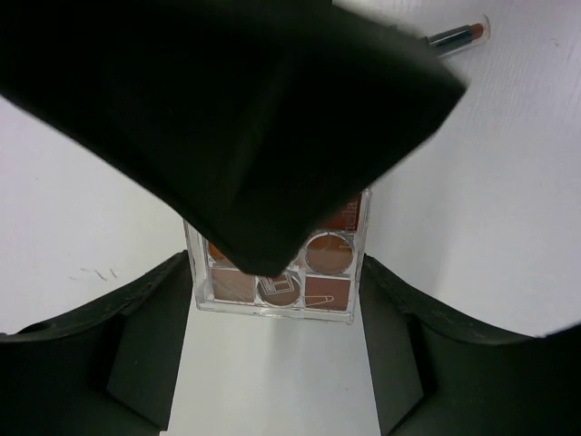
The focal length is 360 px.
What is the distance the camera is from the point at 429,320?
0.081m

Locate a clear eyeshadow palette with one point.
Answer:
(309, 289)

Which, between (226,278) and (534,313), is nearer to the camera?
(226,278)

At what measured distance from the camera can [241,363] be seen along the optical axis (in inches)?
13.79

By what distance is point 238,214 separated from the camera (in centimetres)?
8.3

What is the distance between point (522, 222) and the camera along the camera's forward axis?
255 millimetres

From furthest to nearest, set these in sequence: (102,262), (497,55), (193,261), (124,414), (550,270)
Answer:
(102,262) > (550,270) > (497,55) > (193,261) > (124,414)

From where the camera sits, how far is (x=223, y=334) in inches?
13.68

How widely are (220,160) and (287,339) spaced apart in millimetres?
287

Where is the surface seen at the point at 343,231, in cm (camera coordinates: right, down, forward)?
(1.9, 0.5, 13.5)

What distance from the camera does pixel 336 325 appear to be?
1.027 ft

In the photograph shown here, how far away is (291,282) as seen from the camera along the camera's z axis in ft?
0.494

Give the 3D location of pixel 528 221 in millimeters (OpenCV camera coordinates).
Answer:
(169, 2, 254)

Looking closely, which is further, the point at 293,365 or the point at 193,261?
the point at 293,365

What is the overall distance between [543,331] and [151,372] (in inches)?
11.37

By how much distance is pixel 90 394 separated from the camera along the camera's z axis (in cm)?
7.2

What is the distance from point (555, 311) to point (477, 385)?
0.887 ft

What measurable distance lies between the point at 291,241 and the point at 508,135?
0.223 metres
